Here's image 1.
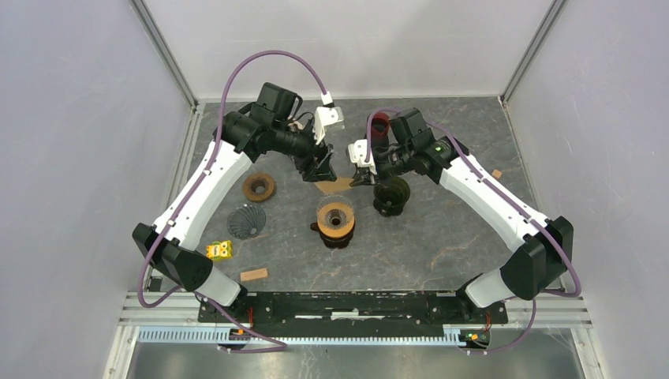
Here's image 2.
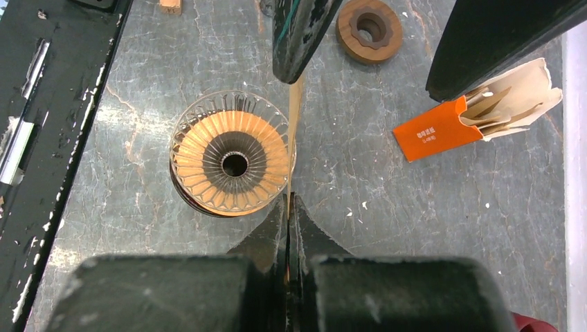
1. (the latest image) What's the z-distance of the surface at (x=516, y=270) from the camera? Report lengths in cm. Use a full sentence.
The surface at (x=516, y=270) lies at roughly 44.2 centimetres from the camera.
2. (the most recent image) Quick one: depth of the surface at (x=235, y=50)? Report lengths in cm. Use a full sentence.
Measured from the camera, the surface at (x=235, y=50) is 40.0 centimetres away.
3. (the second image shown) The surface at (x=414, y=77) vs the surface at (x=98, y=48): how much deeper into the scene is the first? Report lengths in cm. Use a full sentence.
From the viewpoint, the surface at (x=414, y=77) is farther than the surface at (x=98, y=48) by approximately 9.9 centimetres.
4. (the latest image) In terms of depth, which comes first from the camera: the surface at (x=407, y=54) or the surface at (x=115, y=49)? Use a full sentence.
Comparing how far the surface at (x=407, y=54) and the surface at (x=115, y=49) are from the camera, the nearer is the surface at (x=115, y=49).
